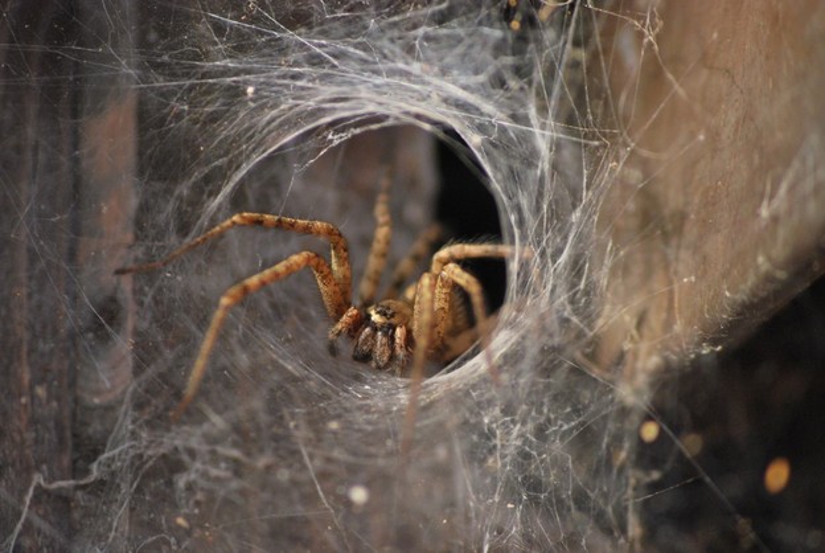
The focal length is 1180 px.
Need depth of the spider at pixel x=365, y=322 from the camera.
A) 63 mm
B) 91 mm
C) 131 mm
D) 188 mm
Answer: C
